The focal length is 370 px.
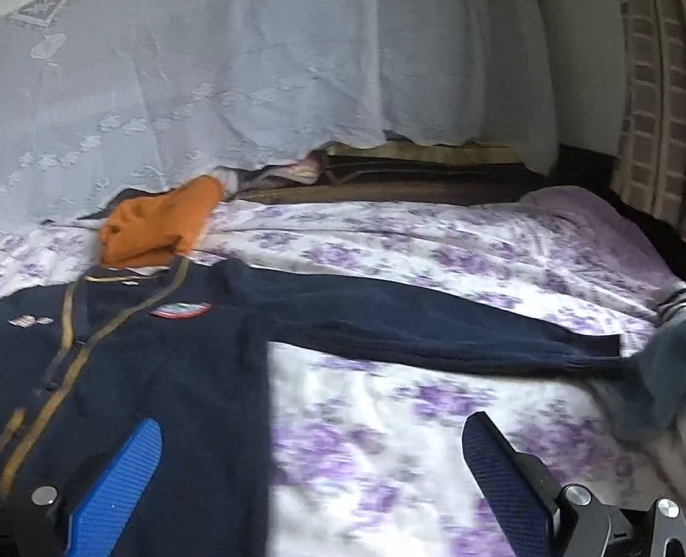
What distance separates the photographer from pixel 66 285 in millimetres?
386

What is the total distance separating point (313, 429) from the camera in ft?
0.696

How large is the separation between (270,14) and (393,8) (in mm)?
241

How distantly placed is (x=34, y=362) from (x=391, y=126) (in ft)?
2.250

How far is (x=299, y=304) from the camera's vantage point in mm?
339

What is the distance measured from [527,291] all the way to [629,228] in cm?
33.1

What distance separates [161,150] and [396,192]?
499mm

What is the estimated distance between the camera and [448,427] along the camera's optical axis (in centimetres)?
21.1

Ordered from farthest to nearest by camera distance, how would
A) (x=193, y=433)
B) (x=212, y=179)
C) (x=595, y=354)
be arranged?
(x=212, y=179)
(x=595, y=354)
(x=193, y=433)

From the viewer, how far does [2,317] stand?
0.984 ft

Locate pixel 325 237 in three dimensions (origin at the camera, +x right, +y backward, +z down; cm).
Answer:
(-2.3, -49.6, -5.4)

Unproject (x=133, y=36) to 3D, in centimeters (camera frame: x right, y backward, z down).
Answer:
(-42.3, -57.7, -53.0)

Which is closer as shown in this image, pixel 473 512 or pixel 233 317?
pixel 473 512

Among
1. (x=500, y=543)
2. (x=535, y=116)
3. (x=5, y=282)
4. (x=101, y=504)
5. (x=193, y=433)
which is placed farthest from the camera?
(x=535, y=116)

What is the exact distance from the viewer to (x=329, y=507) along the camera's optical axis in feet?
0.532

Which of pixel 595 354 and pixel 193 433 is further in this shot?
pixel 595 354

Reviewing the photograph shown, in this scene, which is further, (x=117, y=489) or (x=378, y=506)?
(x=378, y=506)

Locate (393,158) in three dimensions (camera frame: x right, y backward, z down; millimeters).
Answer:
(105, -733, -246)

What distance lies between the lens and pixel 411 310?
343mm

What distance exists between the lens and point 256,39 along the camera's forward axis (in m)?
0.612

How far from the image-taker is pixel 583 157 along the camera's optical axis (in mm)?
727

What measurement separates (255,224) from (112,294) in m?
0.228

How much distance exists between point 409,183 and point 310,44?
1.143ft
